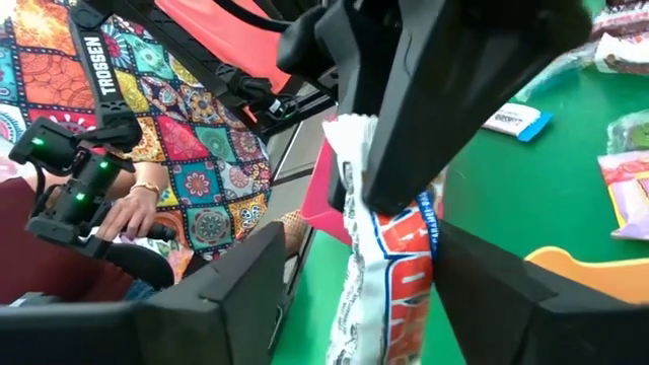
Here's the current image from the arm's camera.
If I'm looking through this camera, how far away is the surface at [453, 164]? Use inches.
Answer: 13.3 in.
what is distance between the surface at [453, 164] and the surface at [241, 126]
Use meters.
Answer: 2.542 m.
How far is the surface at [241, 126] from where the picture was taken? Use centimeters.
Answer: 271.0 cm.
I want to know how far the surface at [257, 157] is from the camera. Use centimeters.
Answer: 266.5 cm.
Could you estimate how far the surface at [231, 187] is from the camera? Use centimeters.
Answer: 237.4 cm.
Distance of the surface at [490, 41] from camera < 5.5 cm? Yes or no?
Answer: No.
